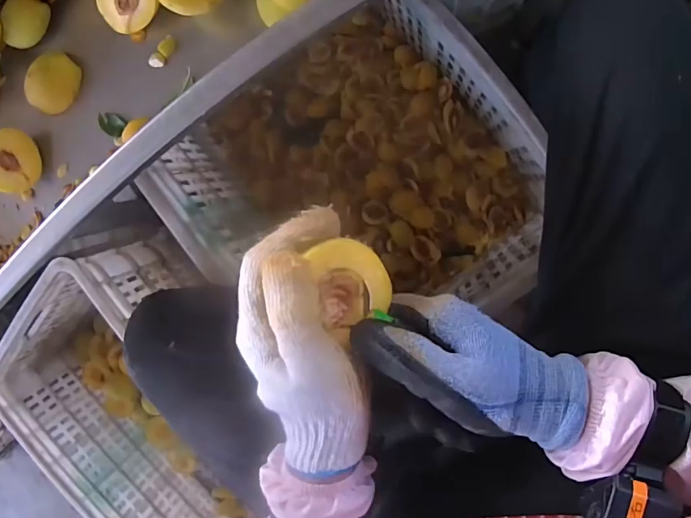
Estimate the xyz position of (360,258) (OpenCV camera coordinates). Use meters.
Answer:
(0.008, 0.000, 0.270)

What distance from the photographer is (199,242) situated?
1.719ft

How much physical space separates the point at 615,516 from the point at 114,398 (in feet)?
2.765

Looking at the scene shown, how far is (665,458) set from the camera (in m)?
0.239

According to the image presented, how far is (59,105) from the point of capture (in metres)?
0.374

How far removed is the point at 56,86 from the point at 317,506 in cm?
38.9

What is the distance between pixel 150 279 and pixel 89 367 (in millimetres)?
281

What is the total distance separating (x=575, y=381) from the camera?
0.248 metres

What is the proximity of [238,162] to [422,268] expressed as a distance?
0.309m

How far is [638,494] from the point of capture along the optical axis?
0.227 m

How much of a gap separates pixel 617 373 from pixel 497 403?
85 millimetres

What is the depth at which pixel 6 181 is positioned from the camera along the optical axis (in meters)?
0.370

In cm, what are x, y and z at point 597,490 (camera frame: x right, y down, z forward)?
(15.0, 12.9, 24.0)

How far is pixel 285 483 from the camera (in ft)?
0.910

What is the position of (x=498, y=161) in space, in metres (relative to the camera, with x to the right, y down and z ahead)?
(0.208, -0.134, 0.650)

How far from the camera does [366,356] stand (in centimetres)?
25.0

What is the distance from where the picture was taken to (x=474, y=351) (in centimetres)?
24.7
